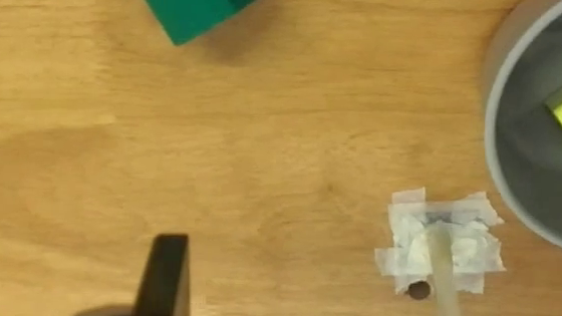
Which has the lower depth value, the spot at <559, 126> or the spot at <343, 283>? the spot at <559, 126>
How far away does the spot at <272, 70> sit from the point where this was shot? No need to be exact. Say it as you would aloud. twenty-eight centimetres
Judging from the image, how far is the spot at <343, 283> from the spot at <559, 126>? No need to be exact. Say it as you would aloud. ten centimetres
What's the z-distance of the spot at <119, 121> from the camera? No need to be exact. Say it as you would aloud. twenty-nine centimetres
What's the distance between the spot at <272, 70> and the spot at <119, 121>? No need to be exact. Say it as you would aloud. seven centimetres
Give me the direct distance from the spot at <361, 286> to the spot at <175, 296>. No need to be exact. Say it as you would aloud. nineteen centimetres
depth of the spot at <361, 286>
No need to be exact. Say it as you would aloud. thirty-one centimetres
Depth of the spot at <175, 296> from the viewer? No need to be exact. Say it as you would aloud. thirteen centimetres
